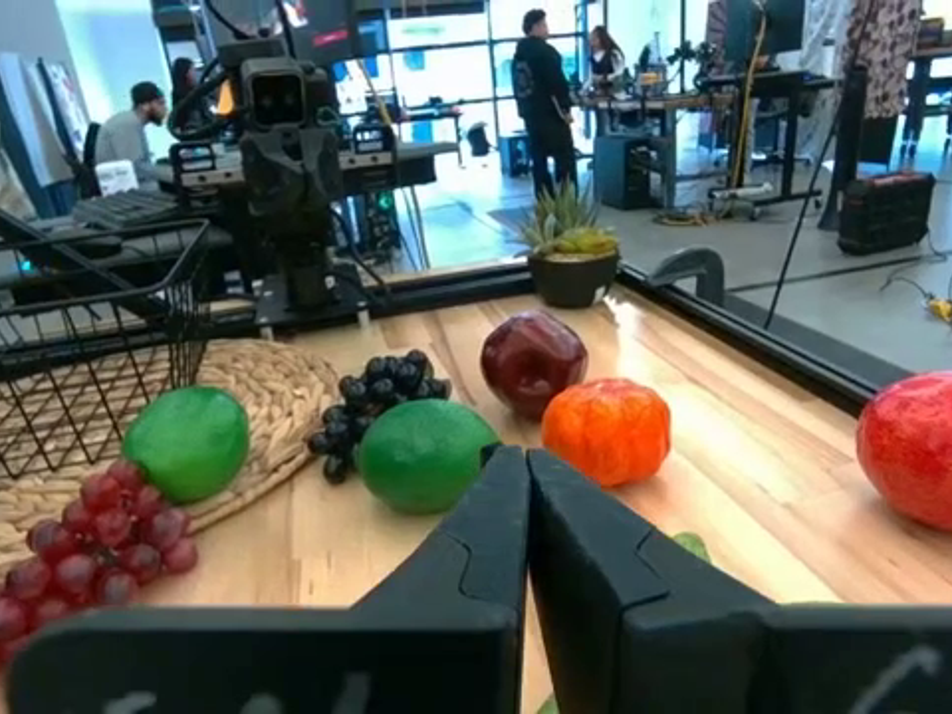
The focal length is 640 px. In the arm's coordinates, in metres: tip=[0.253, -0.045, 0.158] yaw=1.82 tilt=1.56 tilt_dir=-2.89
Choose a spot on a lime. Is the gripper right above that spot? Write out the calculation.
Lime: at (427, 437)
Spot straight below the gripper: below the picture
Error right in the picture ≈ -0.045 m
Error up in the picture ≈ 0.234 m
Picture right, in the arm's axes = (cos(yaw), sin(yaw)) = (cos(1.82), sin(1.82)) = (-0.247, 0.969)
Picture up, in the arm's axes = (-sin(yaw), cos(yaw)) = (-0.969, -0.247)
Move = error right × picture right + error up × picture up = -0.045 × (-0.247, 0.969) + 0.234 × (-0.969, -0.247) = (-0.216, -0.101) m
Target = tip + move = (0.253, -0.045) + (-0.216, -0.101) = (0.037, -0.146) m
Distance to move = √((-0.216)² + (-0.101)²) = 0.238 m
Lined up (within 0.02 m)? 0.238 ≥ 0.02, so no
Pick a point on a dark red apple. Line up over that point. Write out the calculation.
Dark red apple: at (534, 363)
Spot straight below the gripper: below the picture
Error right in the picture ≈ 0.026 m
Error up in the picture ≈ 0.328 m
Picture right, in the arm's axes = (cos(yaw), sin(yaw)) = (cos(1.82), sin(1.82)) = (-0.247, 0.969)
Picture up, in the arm's axes = (-sin(yaw), cos(yaw)) = (-0.969, -0.247)
Move = error right × picture right + error up × picture up = 0.026 × (-0.247, 0.969) + 0.328 × (-0.969, -0.247) = (-0.324, -0.056) m
Target = tip + move = (0.253, -0.045) + (-0.324, -0.056) = (-0.071, -0.101) m
Distance to move = √((-0.324)² + (-0.056)²) = 0.329 m
Lined up before moving (within 0.02 m)? 0.329 ≥ 0.02, so no
